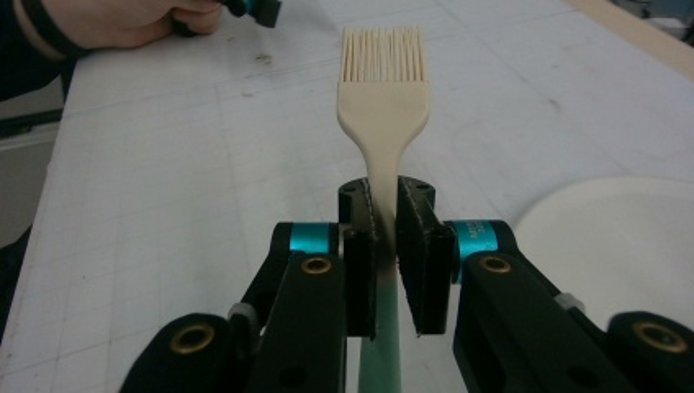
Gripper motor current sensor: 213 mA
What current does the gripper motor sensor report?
213 mA.

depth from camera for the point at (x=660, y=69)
Approximately 12 in.

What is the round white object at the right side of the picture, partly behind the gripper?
It appears to be a white plate.

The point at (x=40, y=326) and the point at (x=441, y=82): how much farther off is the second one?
Approximately 5 in.

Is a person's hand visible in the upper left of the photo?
Yes, it is.

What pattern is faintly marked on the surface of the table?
A grid of lines.

